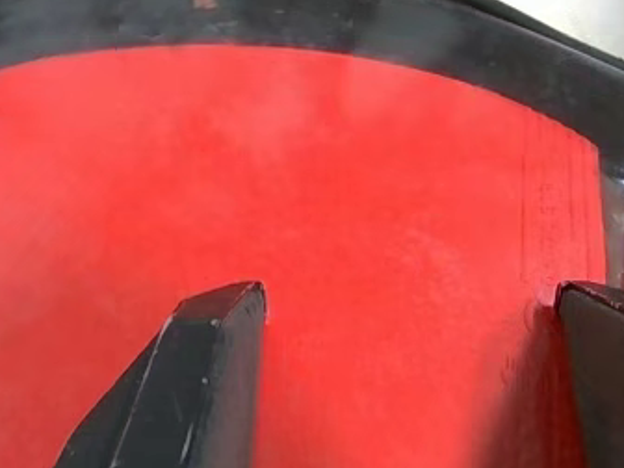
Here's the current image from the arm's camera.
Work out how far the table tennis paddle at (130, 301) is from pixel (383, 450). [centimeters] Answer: 4.4
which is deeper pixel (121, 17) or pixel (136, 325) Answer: pixel (121, 17)
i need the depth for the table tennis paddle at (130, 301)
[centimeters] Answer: 11.1
